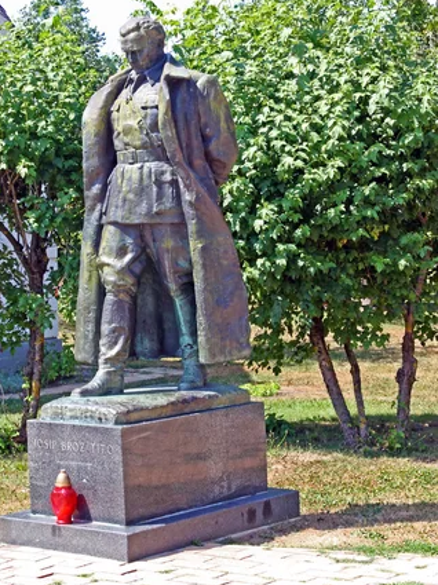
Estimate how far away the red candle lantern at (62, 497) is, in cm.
673.0
